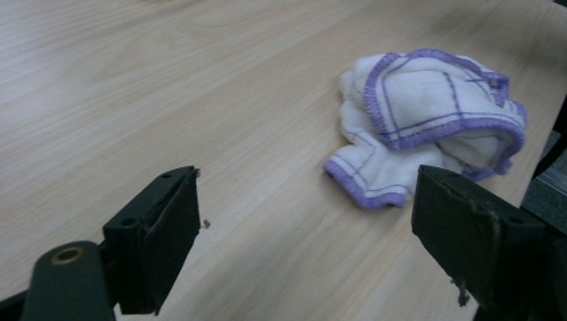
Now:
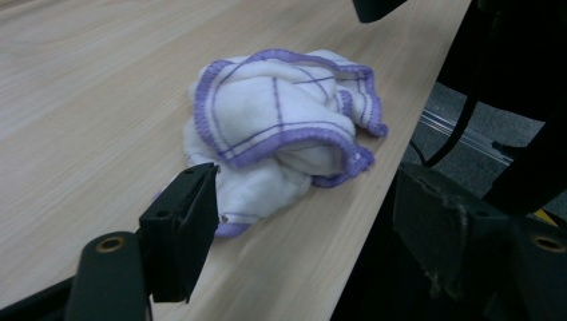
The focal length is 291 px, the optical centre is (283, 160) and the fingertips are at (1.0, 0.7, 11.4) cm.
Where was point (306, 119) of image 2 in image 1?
[484, 110]
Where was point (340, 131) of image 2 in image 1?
[517, 125]
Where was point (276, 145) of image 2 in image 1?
[456, 130]
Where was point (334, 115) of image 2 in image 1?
[505, 112]
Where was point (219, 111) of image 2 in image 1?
[394, 96]
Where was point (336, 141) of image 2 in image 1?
[517, 132]
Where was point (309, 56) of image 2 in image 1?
[461, 59]
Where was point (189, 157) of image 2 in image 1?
[356, 134]
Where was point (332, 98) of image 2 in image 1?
[490, 98]
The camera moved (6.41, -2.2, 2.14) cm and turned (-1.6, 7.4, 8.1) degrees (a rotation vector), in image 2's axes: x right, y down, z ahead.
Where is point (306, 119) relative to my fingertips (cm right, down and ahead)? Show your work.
Same point in image 1: (484, 110)
Lens distortion: small
Without the rotation = (484, 110) rotated by (1.6, -7.4, -8.1) degrees = (425, 82)
Shift in x = 425 - 306 = 119 px
Pixels from centre = 425 - 283 = 142 px
Depth = (focal length × move right - pixels from centre × move ahead) / shift = (291 × 6.41 - 142 × 2.14) / 119 = (1865.31 - 303.88) / 119 = 1561.43 / 119 = 13.1 cm
Right of the camera = (x - centre x) × depth / focal length = (306 - 283) × 13.1 / 291 = 1.0 cm
Down from the camera = (y - centre y) × depth / focal length = (119 - 160) × 13.1 / 291 = -1.8 cm
From the fingertips = (right, down, depth) - fingertips = (1.0, -1.8, 13.1) - (1.0, 0.7, 11.4) = (0.0, -2.5, 1.7) cm
If I closed now, would that point be between the fingertips? no
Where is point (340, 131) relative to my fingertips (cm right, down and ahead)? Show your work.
Same point in image 1: (517, 125)
Lens distortion: small
Without the rotation = (517, 125) rotated by (1.6, -7.4, -8.1) degrees = (455, 93)
Shift in x = 455 - 340 = 115 px
Pixels from centre = 455 - 283 = 172 px
Depth = (focal length × move right - pixels from centre × move ahead) / shift = (291 × 6.41 - 172 × 2.14) / 115 = (1865.31 - 368.08) / 115 = 1497.23 / 115 = 13.0 cm
Right of the camera = (x - centre x) × depth / focal length = (340 - 283) × 13.0 / 291 = 2.5 cm
Down from the camera = (y - centre y) × depth / focal length = (131 - 160) × 13.0 / 291 = -1.3 cm
From the fingertips = (right, down, depth) - fingertips = (2.5, -1.3, 13.0) - (1.0, 0.7, 11.4) = (1.5, -2.0, 1.6) cm
If I closed now, would that point be between the fingertips? no
